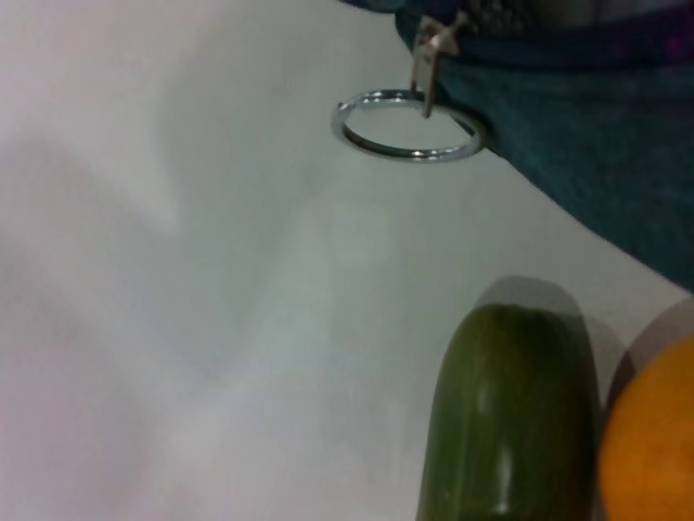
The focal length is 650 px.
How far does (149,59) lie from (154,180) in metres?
0.05

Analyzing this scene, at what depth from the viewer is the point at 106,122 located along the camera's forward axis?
27.2 cm

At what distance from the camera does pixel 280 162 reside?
0.25m

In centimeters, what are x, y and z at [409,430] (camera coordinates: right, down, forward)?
(1.9, 5.9, 23.3)

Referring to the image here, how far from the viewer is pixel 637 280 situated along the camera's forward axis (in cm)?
21.0

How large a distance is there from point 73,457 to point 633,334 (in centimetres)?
22.3

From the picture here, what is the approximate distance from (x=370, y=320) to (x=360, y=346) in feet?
0.03

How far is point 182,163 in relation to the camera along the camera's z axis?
262 millimetres

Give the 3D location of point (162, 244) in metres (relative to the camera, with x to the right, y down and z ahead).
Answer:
(-0.077, -0.007, 0.264)

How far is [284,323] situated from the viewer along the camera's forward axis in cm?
24.8

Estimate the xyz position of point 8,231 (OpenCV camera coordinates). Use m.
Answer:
(-0.149, -0.013, 0.286)

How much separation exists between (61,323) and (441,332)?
161 millimetres

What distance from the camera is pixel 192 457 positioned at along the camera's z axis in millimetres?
259

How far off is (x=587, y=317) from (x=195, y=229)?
0.15 metres

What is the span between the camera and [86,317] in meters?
0.28

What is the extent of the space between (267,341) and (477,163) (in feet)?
0.34

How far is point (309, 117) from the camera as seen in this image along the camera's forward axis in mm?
246

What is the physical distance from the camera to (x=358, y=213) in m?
0.24
